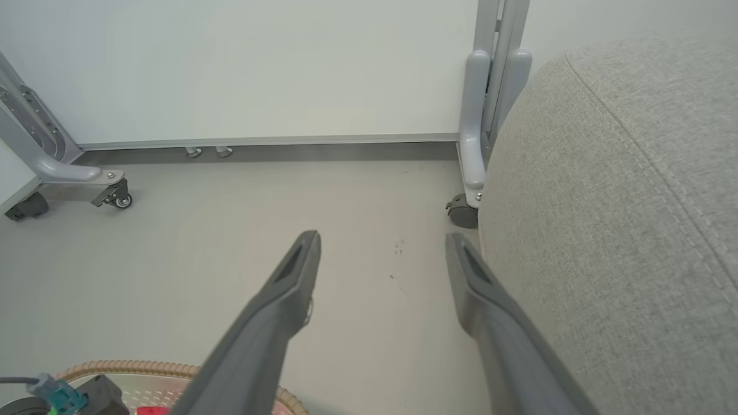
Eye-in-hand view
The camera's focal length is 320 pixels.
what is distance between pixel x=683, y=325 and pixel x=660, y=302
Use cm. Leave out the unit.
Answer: 1.2
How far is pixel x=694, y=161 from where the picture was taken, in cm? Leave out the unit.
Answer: 14.8
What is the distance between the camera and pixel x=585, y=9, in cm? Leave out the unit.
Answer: 47.9
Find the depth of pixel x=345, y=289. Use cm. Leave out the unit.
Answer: 49.9
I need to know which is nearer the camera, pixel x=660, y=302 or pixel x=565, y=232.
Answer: pixel x=660, y=302
